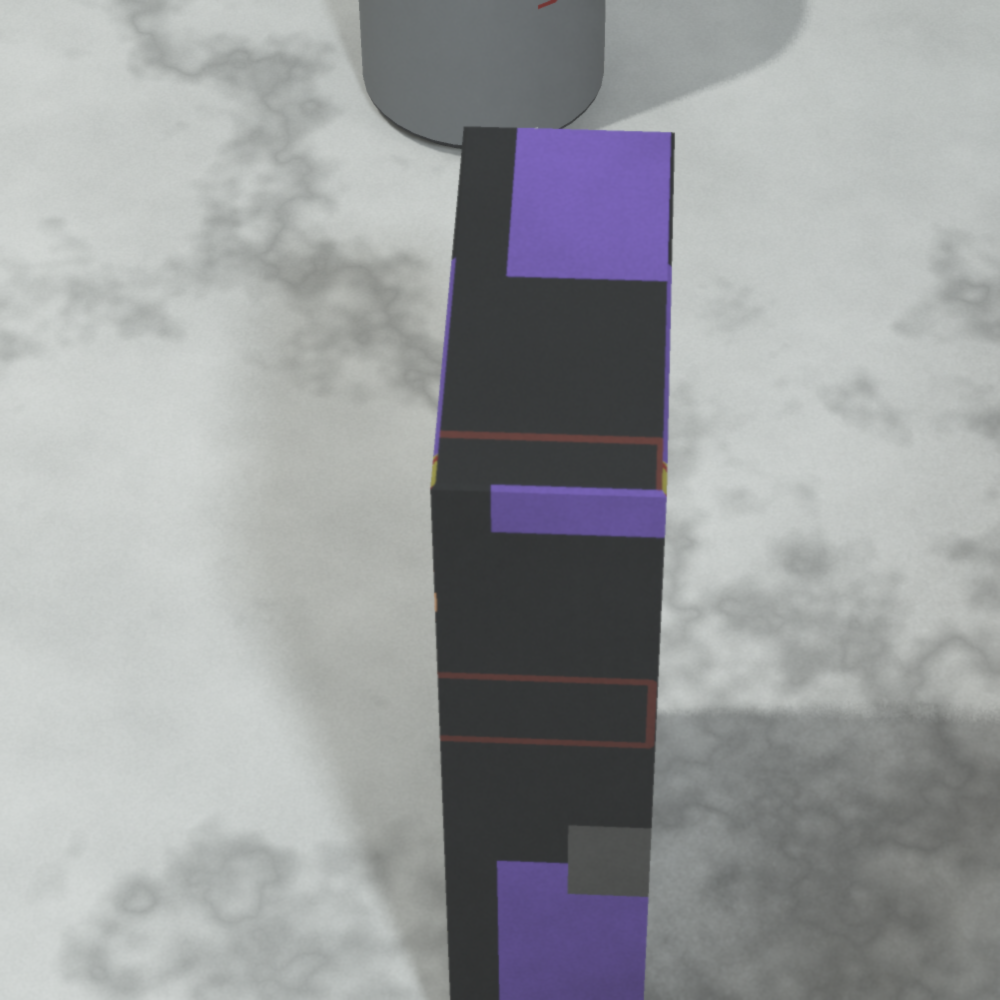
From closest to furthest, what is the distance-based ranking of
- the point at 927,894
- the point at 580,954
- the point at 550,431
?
the point at 550,431 → the point at 580,954 → the point at 927,894

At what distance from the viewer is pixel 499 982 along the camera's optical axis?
61.1cm

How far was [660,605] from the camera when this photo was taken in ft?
1.715

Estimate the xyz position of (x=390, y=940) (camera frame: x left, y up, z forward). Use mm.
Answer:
(23, -94, 653)

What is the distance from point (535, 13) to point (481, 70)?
0.071 feet

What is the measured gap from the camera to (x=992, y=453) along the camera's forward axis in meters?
0.747

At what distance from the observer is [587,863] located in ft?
1.902

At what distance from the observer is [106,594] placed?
71.9 centimetres

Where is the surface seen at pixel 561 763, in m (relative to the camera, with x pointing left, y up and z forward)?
(-0.011, -0.048, 0.557)

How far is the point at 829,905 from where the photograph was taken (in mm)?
658

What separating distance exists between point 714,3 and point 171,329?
19.3cm

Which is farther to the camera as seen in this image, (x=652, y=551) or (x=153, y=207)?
(x=153, y=207)

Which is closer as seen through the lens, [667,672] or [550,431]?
[550,431]

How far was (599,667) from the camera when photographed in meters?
0.536

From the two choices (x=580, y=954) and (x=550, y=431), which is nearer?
(x=550, y=431)

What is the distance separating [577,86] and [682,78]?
0.039 m

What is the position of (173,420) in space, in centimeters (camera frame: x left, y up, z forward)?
(8.1, 2.0, 75.7)

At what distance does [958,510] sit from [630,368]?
0.232m

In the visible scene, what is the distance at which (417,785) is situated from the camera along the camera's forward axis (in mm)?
681

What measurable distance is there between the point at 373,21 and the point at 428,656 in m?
0.191

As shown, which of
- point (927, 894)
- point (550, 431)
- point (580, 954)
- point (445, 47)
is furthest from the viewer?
point (445, 47)

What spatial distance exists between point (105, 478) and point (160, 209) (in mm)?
97

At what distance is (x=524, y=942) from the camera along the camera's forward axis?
23.64 inches
